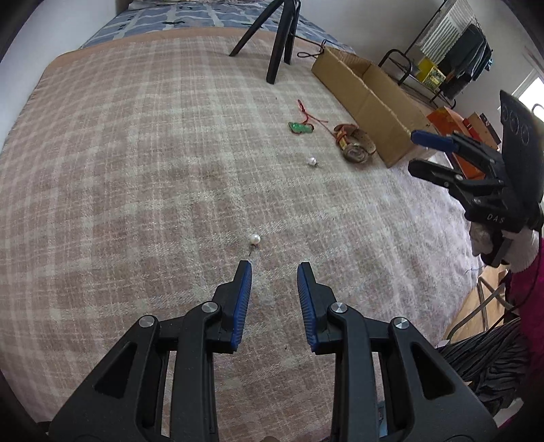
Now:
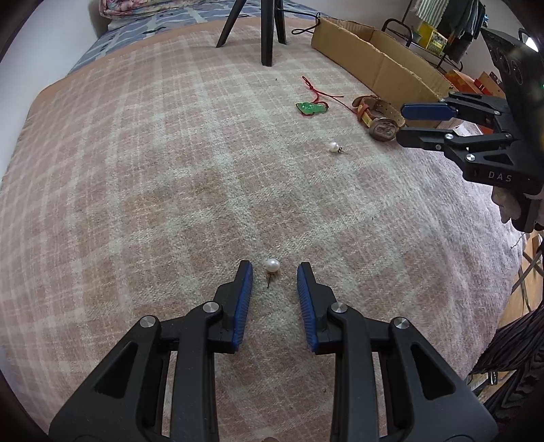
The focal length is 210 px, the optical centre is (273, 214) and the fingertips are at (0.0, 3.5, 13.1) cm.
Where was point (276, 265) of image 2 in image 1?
[257, 239]
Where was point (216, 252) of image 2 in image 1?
[213, 223]
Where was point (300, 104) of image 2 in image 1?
[292, 123]
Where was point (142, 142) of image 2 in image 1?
[161, 130]
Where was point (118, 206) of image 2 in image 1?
[136, 177]
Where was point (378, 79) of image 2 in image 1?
[361, 110]
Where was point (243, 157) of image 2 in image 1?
[242, 158]
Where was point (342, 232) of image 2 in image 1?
[309, 225]
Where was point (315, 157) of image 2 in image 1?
[296, 167]
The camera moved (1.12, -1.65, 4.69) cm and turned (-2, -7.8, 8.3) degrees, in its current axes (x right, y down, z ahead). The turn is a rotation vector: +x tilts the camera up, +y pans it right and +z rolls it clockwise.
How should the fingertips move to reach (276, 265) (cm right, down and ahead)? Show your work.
Same point in image 1: (257, 239)
Lens distortion: small
Without the rotation = (257, 239) rotated by (2, 7.8, -8.3) degrees = (289, 232)
Disparity in y = 232 - 265 = -33 px
Pixels from centre = 232 - 214 = 18 px
Depth = (focal length * move down - pixels from centre * move ahead) / disparity = (210 * (-1.65) - 18 * 4.69) / (-33) = (-346.5 - 84.42) / (-33) = -430.92 / (-33) = 13.1 cm
Right of the camera = (x - centre x) * depth / focal length = (276 - 273) * 13.1 / 210 = 0.2 cm
Down from the camera = (y - centre y) * depth / focal length = (265 - 214) * 13.1 / 210 = 3.2 cm
From the fingertips = (right, down, depth) - fingertips = (0.2, 3.2, 13.1) - (0.0, 3.5, 13.1) = (0.2, -0.3, 0.0) cm
Between the fingers? yes
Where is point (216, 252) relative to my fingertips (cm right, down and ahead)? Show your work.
Same point in image 1: (213, 223)
Lens distortion: small
Without the rotation = (213, 223) rotated by (2, 7.8, -8.3) degrees = (244, 222)
Disparity in y = 222 - 252 = -30 px
Pixels from centre = 222 - 214 = 8 px
Depth = (focal length * move down - pixels from centre * move ahead) / disparity = (210 * (-1.65) - 8 * 4.69) / (-30) = (-346.5 - 37.52) / (-30) = -384.02 / (-30) = 12.8 cm
Right of the camera = (x - centre x) * depth / focal length = (216 - 273) * 12.8 / 210 = -3.5 cm
Down from the camera = (y - centre y) * depth / focal length = (252 - 214) * 12.8 / 210 = 2.3 cm
From the fingertips = (right, down, depth) - fingertips = (-3.5, 2.3, 12.8) - (0.0, 3.5, 13.1) = (-3.5, -1.2, -0.3) cm
Between the fingers? maybe
